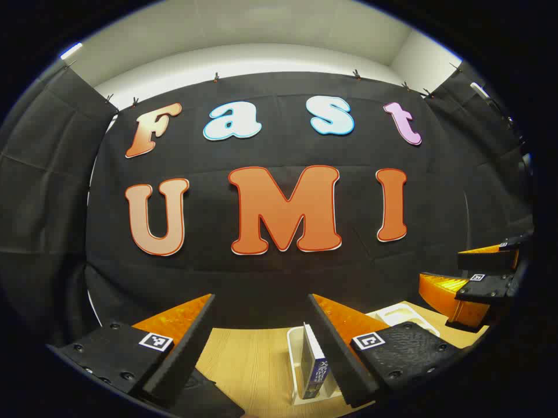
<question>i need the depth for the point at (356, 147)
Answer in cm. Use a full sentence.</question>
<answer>From the lens, the point at (356, 147) is about 59.6 cm away.</answer>
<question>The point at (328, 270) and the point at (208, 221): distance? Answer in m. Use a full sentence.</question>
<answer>The real-world distance between the point at (328, 270) and the point at (208, 221) is approximately 0.473 m.</answer>
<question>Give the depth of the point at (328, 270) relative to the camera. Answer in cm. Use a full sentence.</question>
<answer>The camera is separated from the point at (328, 270) by 63.1 cm.</answer>
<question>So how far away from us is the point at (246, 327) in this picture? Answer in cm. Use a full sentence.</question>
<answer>The point at (246, 327) appears at a camera distance of 62.3 cm.</answer>
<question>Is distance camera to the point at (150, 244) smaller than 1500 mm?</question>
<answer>Yes.</answer>
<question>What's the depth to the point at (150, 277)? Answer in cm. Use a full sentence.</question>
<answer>The distance between the lens and the point at (150, 277) is 59.5 cm.</answer>
